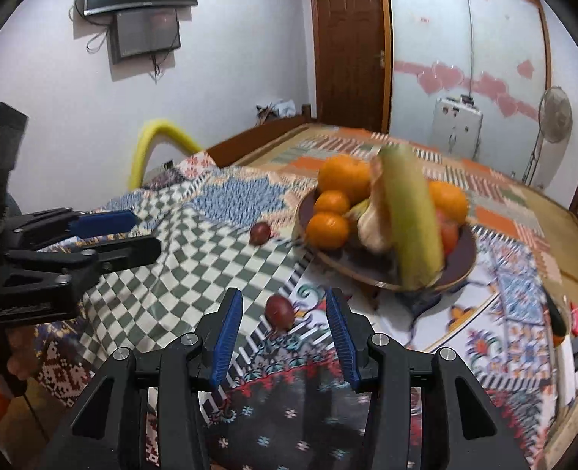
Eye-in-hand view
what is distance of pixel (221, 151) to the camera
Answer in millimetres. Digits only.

795

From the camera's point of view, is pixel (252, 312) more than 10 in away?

no

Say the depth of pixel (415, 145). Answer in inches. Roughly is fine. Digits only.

41

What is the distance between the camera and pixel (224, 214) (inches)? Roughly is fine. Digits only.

11

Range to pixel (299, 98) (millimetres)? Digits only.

2351

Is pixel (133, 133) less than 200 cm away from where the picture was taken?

yes

